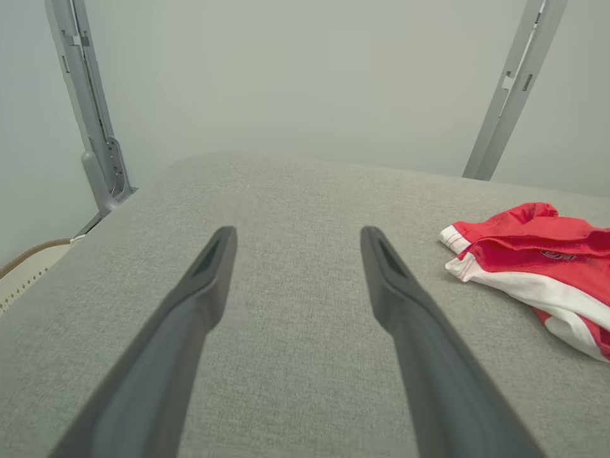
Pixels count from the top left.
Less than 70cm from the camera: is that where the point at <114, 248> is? yep
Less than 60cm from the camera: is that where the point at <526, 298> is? yep
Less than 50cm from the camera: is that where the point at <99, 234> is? yep
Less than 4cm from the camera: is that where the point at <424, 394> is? nope
